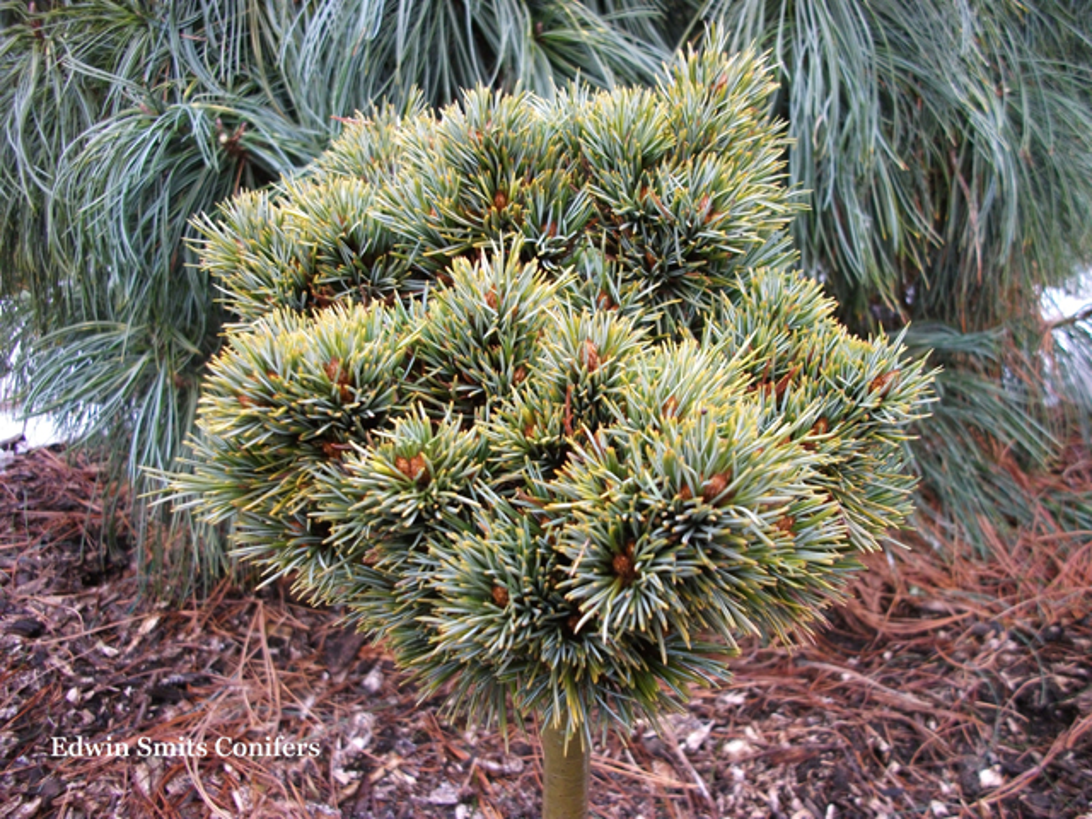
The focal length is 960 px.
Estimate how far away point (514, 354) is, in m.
0.451
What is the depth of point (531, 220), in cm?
49.9
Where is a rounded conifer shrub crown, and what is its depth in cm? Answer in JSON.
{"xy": [548, 393], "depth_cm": 42.6}
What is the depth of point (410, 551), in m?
0.430
